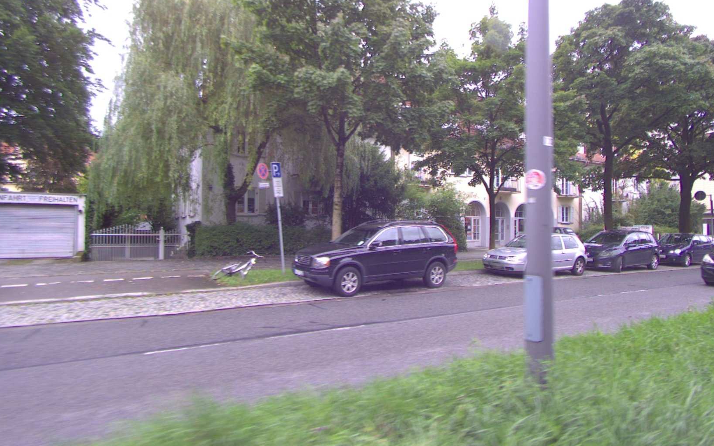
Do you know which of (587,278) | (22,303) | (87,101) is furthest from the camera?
(87,101)

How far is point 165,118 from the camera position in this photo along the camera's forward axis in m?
14.5

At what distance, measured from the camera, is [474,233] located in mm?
32342

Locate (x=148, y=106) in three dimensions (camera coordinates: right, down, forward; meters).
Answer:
(-7.09, -3.80, 14.58)

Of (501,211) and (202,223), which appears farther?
(501,211)

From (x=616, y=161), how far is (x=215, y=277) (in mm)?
25905

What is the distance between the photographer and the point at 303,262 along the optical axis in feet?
34.5

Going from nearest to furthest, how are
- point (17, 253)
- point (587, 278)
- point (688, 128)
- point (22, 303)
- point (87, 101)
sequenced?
point (22, 303) < point (587, 278) < point (17, 253) < point (87, 101) < point (688, 128)

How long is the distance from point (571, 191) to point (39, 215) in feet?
122

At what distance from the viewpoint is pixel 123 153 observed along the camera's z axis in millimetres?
14487

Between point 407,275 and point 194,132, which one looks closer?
point 407,275

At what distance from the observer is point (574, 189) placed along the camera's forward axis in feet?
123

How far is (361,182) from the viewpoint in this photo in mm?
20390

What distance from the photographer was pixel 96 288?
9.90m

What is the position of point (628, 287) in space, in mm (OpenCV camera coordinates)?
(6789, 1556, 10723)

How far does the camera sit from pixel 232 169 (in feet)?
73.3

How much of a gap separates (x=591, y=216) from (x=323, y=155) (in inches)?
1114

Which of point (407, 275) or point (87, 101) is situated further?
point (87, 101)

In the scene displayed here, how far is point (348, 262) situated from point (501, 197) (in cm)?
2499

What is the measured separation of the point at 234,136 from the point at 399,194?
874cm

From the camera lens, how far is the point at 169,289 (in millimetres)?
10081

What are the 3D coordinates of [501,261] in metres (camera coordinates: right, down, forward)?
(4.72, 1.21, 14.00)

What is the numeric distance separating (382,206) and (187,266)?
443 inches
